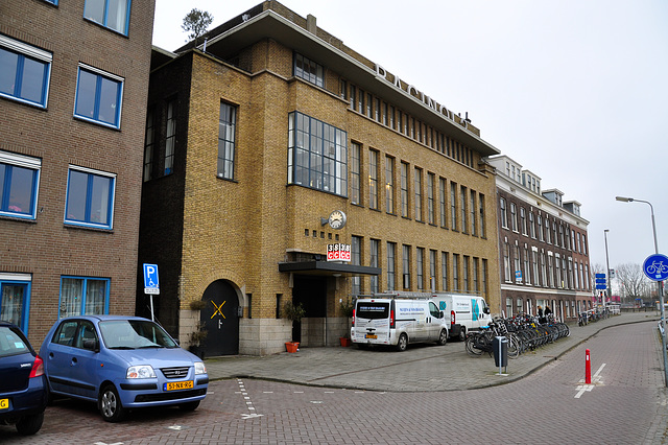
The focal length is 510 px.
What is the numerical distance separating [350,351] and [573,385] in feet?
33.2

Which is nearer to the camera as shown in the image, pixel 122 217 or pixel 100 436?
pixel 100 436

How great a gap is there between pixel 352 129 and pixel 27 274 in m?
16.5

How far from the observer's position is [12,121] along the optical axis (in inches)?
558

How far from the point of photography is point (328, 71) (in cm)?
2523

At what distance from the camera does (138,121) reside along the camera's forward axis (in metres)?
17.2

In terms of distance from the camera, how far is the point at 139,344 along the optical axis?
935 centimetres

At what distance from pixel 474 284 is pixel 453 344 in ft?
41.2

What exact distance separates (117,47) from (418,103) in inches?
721

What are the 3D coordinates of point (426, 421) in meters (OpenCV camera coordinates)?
(1.53, 3.30, 8.53)

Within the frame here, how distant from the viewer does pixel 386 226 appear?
28.1 m

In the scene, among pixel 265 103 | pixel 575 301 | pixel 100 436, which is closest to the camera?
pixel 100 436

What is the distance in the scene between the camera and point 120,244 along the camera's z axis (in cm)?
1630

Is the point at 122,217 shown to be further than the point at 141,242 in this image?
No

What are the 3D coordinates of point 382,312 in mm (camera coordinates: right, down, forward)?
(1958, 3642, 20719)

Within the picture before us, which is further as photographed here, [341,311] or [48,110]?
[341,311]

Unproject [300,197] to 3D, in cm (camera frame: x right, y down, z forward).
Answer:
(-141, -102, 2139)

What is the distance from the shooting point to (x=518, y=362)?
54.9 ft

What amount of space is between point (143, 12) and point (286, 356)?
13201 millimetres

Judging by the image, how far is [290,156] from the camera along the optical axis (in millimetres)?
21906

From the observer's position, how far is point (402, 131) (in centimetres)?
3116

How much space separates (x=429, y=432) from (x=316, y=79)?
64.4ft

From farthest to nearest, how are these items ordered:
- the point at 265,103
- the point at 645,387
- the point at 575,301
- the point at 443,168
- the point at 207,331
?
the point at 575,301, the point at 443,168, the point at 265,103, the point at 207,331, the point at 645,387
